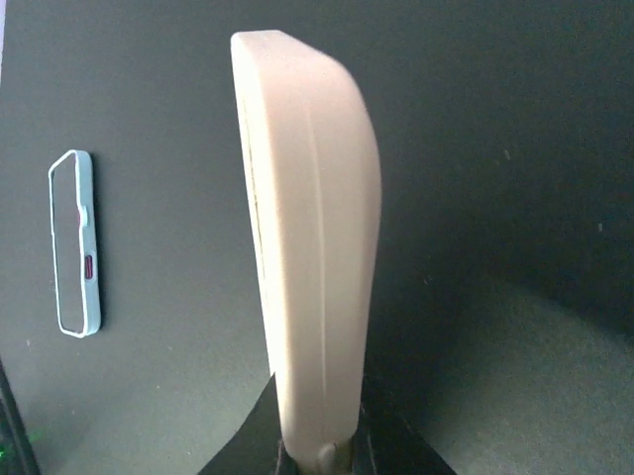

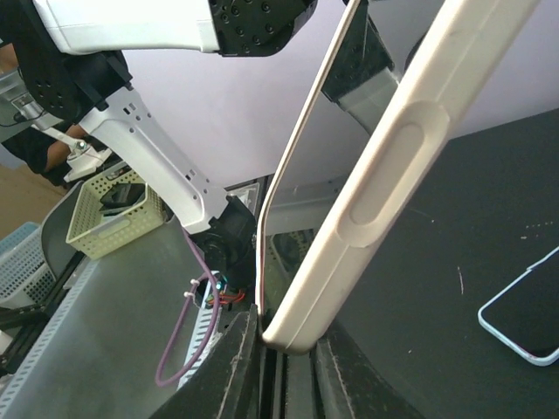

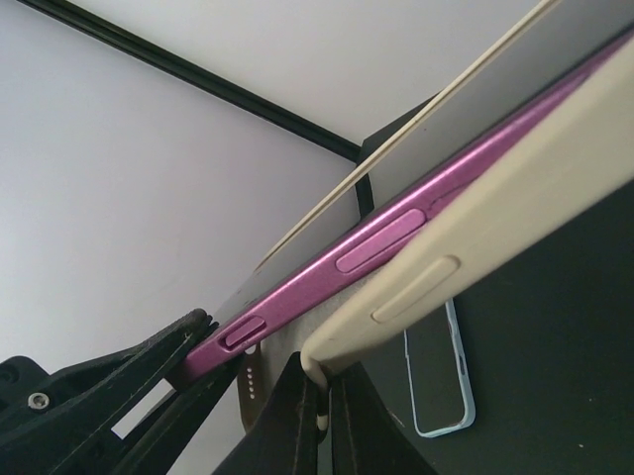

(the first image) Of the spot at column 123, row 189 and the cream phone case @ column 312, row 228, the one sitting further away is the spot at column 123, row 189.
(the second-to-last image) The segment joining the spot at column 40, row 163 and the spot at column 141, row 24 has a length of 137.5 centimetres.
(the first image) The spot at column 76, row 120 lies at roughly 34.2 centimetres from the camera.
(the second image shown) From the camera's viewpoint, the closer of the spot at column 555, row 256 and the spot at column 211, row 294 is the spot at column 555, row 256.
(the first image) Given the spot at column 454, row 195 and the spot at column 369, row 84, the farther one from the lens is the spot at column 369, row 84.
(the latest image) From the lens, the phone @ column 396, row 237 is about 6.7 centimetres away.
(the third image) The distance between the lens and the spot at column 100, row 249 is 68.6 centimetres.
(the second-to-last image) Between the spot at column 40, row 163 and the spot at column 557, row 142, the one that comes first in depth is the spot at column 557, row 142.
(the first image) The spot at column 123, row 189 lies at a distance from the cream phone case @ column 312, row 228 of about 27.1 centimetres.
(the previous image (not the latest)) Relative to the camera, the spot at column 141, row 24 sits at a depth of 28.6 centimetres.
